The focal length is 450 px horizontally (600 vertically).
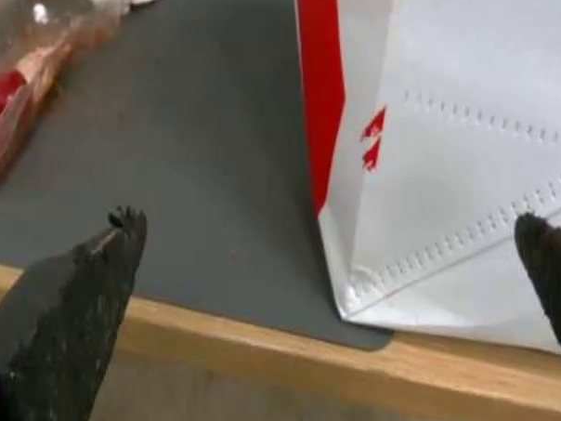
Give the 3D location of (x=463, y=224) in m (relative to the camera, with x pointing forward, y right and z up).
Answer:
(0.196, 0.081, -0.005)

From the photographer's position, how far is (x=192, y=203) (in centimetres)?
29.3

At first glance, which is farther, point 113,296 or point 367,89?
point 367,89

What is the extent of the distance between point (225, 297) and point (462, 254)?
0.121m

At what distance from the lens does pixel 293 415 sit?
1.044 m

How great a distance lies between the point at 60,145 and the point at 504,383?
30.7 cm

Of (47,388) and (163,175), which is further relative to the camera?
(163,175)

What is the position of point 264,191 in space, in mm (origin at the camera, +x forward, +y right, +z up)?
(300, -10, 9)

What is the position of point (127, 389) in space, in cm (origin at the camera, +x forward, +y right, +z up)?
(103.6, -34.7, -30.8)

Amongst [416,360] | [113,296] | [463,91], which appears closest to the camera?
[113,296]

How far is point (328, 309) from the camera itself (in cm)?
23.8

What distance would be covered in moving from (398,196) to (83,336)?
5.63 inches

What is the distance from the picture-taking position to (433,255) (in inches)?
8.09

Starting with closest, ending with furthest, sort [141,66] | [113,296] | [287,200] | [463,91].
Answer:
[113,296]
[463,91]
[287,200]
[141,66]

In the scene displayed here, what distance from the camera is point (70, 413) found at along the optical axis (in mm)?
90

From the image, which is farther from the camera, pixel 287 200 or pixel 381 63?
pixel 287 200

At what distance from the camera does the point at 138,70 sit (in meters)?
0.399

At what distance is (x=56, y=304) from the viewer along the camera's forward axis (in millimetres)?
89

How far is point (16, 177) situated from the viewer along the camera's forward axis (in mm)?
305

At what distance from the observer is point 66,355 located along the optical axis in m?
0.090

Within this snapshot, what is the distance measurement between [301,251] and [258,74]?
17.4 cm

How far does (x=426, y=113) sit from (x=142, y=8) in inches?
14.58

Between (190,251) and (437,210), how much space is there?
5.52 inches
